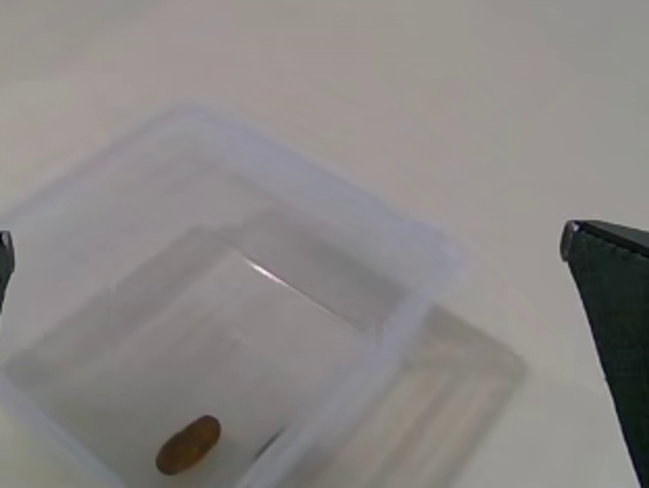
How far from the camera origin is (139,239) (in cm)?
28.7

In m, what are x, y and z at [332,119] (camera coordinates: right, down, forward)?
(0.003, -0.053, 0.345)

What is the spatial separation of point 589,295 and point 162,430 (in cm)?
16.1

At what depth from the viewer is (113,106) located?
33.4 cm

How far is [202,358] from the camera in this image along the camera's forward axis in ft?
0.842

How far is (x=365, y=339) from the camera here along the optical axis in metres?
0.271

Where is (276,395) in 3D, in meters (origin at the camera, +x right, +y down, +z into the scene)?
(-0.015, 0.045, 0.252)

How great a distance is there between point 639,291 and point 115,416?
17.9 cm

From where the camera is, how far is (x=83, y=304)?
0.869 feet

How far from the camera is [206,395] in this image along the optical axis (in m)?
0.248

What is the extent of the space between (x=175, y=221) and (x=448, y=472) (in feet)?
0.412

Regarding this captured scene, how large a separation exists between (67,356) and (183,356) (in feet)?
0.117

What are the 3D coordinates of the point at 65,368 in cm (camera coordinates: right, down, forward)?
(-7.9, 3.8, 24.7)

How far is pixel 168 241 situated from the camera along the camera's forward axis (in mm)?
289

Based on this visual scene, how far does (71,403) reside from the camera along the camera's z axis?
239 mm

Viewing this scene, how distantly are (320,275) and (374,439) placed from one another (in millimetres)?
63

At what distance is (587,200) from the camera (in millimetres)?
330

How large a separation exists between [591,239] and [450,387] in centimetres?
16.6
